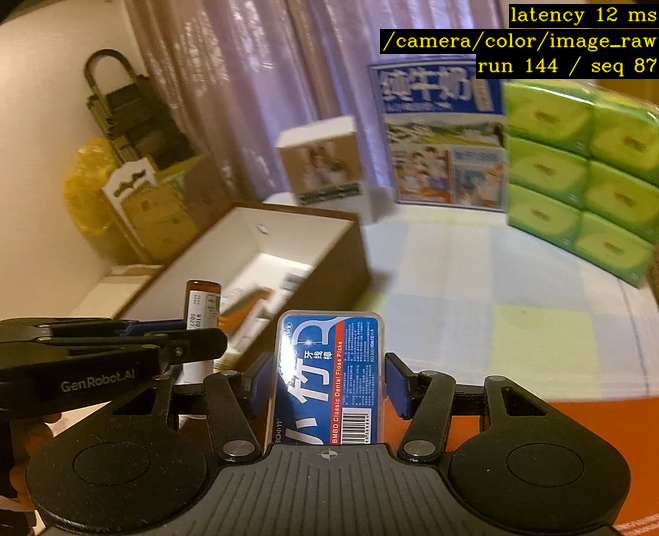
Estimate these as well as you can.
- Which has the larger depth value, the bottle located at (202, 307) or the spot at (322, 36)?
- I think the spot at (322, 36).
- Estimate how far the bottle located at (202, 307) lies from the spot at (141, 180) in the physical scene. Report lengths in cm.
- It comes to 147.8 cm.
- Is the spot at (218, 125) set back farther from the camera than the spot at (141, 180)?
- yes
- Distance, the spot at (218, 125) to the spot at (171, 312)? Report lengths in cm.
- About 149.5 cm apart.
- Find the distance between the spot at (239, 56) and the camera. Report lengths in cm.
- Looks like 117.9 cm.
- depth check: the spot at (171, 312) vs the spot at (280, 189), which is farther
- The spot at (280, 189), by depth.
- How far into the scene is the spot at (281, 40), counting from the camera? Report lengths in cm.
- It's about 109.0 cm away.
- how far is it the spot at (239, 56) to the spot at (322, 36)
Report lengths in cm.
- Best guess: 46.0 cm.
